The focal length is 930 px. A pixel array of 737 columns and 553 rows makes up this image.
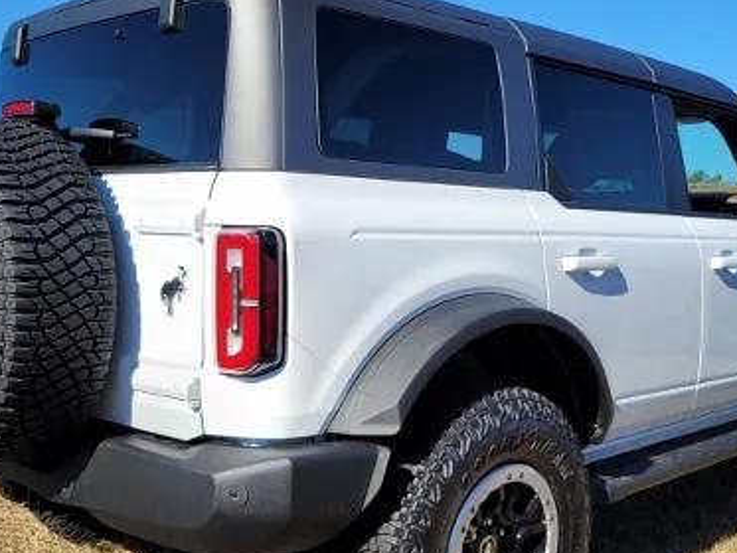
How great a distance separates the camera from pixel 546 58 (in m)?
3.16

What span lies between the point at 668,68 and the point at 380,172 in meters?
1.88

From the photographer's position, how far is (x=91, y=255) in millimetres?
2320

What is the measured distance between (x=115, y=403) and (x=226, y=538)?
516 mm

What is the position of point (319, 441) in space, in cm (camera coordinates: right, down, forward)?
(-12, 40, 227)

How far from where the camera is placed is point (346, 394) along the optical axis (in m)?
2.29

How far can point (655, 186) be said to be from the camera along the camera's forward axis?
11.4 feet

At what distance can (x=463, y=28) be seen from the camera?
9.43 ft

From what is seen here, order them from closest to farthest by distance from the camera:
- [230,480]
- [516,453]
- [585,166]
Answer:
1. [230,480]
2. [516,453]
3. [585,166]

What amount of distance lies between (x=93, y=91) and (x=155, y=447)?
47.0 inches

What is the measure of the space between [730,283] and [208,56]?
2.24 m

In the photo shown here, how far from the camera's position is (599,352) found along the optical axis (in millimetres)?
2965

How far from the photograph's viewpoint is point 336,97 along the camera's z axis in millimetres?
2480

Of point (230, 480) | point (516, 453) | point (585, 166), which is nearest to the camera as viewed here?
point (230, 480)

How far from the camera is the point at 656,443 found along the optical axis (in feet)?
11.5

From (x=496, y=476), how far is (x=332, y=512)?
1.78ft

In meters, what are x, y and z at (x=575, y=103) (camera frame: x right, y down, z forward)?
(0.74, -0.61, 3.29)

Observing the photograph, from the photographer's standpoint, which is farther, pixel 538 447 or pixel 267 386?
pixel 538 447

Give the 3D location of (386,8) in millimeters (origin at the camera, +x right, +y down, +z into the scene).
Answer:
(53, -749, 2648)

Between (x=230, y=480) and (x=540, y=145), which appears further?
(x=540, y=145)

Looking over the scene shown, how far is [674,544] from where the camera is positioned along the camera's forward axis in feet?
12.7

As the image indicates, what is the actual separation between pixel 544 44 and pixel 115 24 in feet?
4.52
